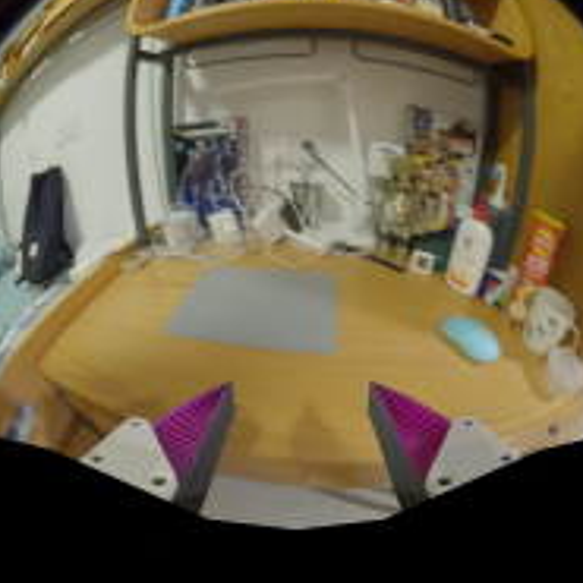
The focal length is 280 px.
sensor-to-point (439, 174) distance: 56 cm
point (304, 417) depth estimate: 28 cm
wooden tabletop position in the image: (165, 363)
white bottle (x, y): (471, 250)
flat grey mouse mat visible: Y
